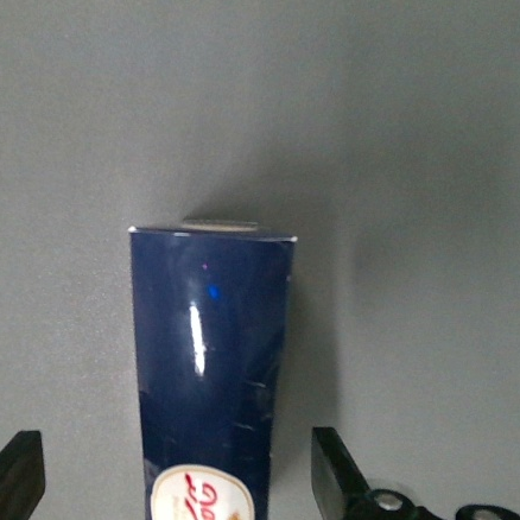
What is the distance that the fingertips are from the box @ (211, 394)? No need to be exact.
4 centimetres.
